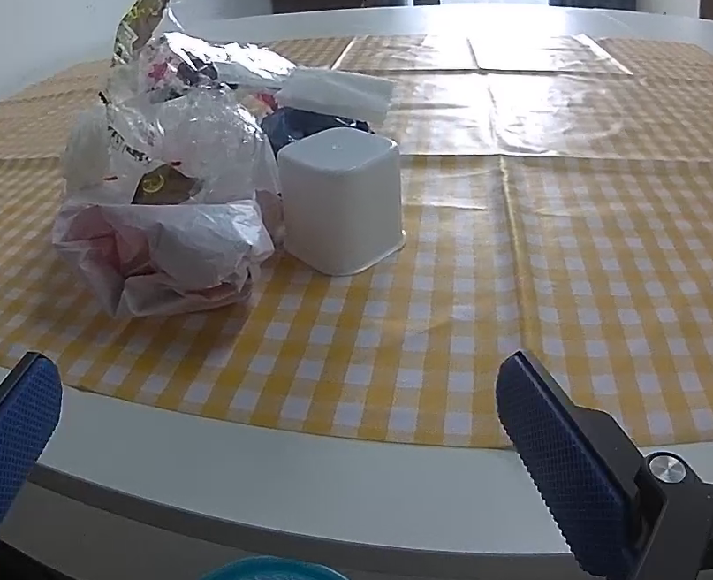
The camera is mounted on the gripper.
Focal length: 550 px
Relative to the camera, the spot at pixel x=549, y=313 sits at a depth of 24.8 cm.
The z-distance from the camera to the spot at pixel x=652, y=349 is 22.1 cm.
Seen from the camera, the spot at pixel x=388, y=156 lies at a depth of 28.8 cm.
